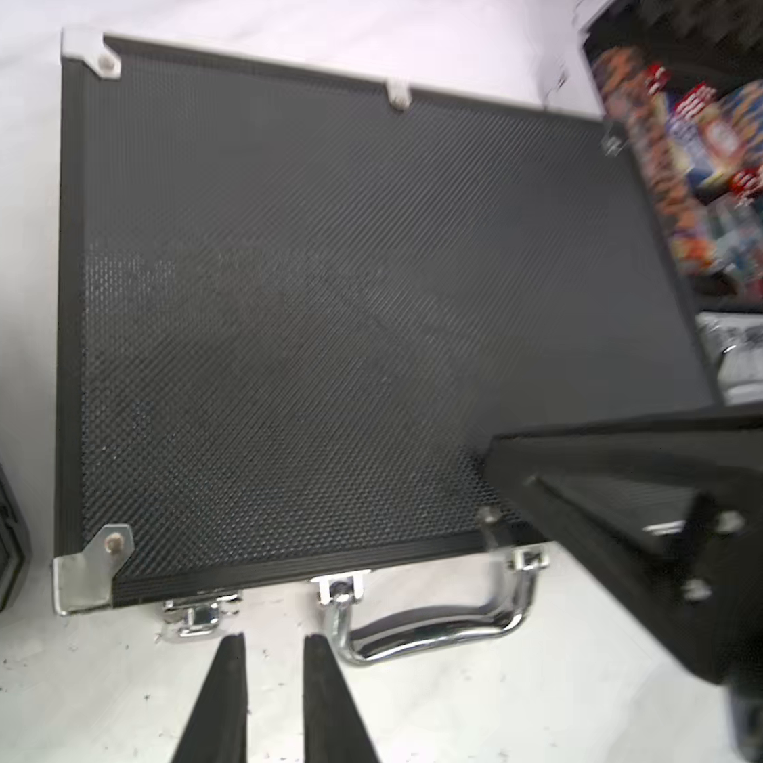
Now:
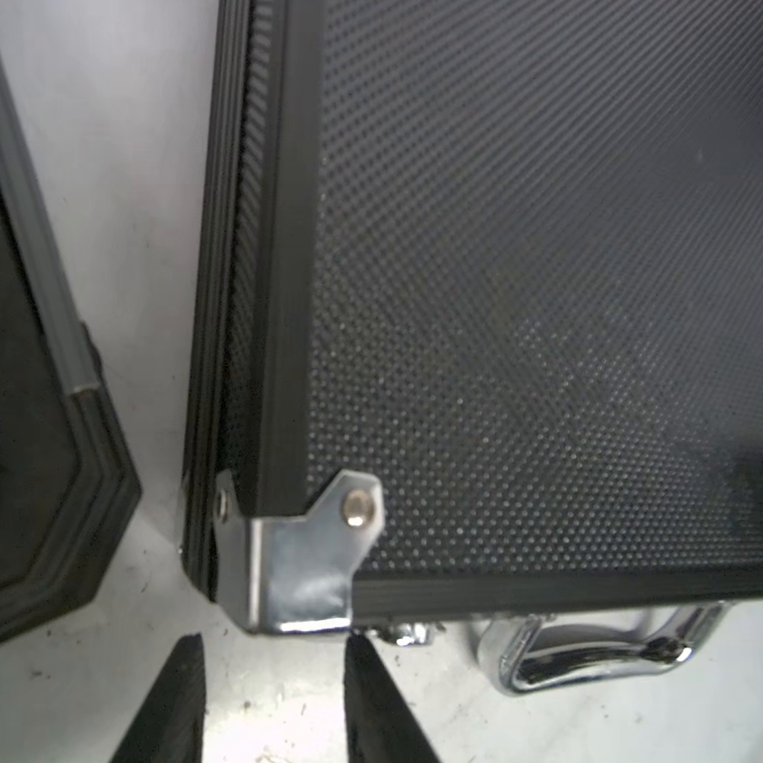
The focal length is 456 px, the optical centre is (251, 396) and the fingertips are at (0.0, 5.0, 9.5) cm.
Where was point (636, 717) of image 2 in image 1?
[500, 678]
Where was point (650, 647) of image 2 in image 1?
[498, 618]
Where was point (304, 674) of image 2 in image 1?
[189, 670]
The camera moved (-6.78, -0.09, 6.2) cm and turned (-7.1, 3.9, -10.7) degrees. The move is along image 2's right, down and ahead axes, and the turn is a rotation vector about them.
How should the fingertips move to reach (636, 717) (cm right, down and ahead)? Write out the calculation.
In image 1: (500, 678)
Lens distortion: small
Without the rotation = (500, 678) rotated by (7.1, -3.9, 10.7) degrees = (401, 632)
Shift in x = 401 - 636 = -235 px
Pixels from centre = 401 - 251 = 150 px
Depth = (focal length × move right - pixels from centre × move ahead) / shift = (456 × (-6.78) - 150 × 6.2) / (-235) = (-3091.68 - 930) / (-235) = -4021.68 / (-235) = 17.1 cm
Right of the camera ≈ 14.5 cm
Down from the camera ≈ 11.3 cm
From the fingertips = (right, down, depth) - fingertips = (14.5, 11.3, 17.1) - (0.0, 5.0, 9.5) = (14.5, 6.3, 7.6) cm
Between the fingers? no
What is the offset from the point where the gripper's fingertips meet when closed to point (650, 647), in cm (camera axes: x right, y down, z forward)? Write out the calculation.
In image 1: (498, 618)
Lens distortion: small
Without the rotation = (498, 618) rotated by (7.1, -3.9, 10.7) degrees = (411, 582)
Shift in x = 411 - 650 = -239 px
Pixels from centre = 411 - 251 = 160 px
Depth = (focal length × move right - pixels from centre × move ahead) / shift = (456 × (-6.78) - 160 × 6.2) / (-239) = (-3091.68 - 992) / (-239) = -4083.68 / (-239) = 17.1 cm
Right of the camera ≈ 15.0 cm
Down from the camera ≈ 8.8 cm
From the fingertips = (right, down, depth) - fingertips = (15.0, 8.8, 17.1) - (0.0, 5.0, 9.5) = (15.0, 3.8, 7.6) cm
Between the fingers? no
